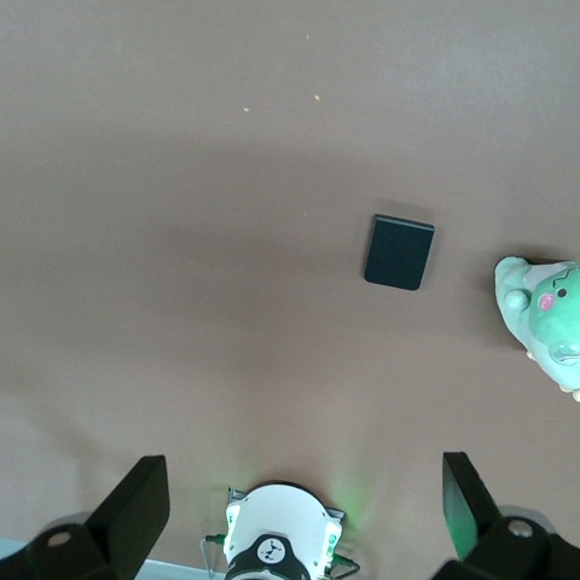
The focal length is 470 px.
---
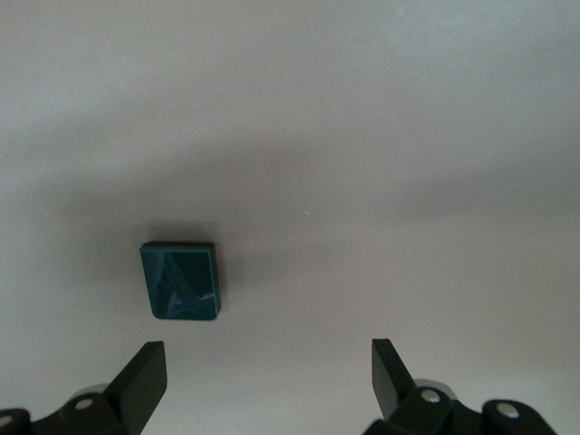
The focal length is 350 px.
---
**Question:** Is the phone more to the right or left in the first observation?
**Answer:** right

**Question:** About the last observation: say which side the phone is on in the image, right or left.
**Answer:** left

